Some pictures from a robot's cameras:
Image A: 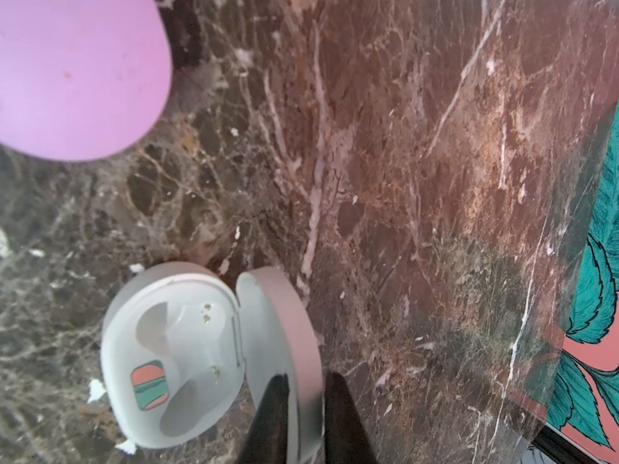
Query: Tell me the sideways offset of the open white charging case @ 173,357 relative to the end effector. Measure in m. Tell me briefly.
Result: About 0.039m left, I think.
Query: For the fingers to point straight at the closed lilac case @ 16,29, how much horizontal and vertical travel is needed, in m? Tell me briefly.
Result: The offset is 0.049m left and 0.089m up.
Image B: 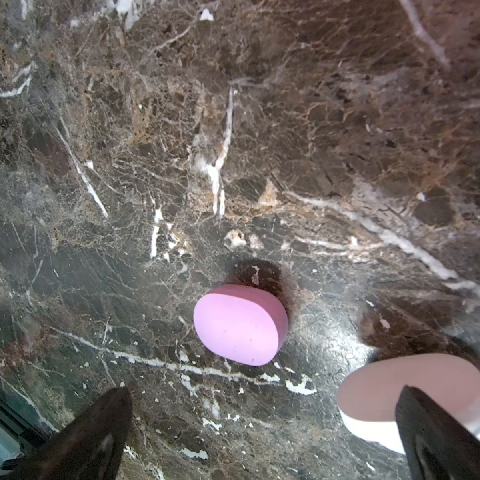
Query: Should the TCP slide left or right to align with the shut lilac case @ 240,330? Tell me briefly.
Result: Hmm, left.
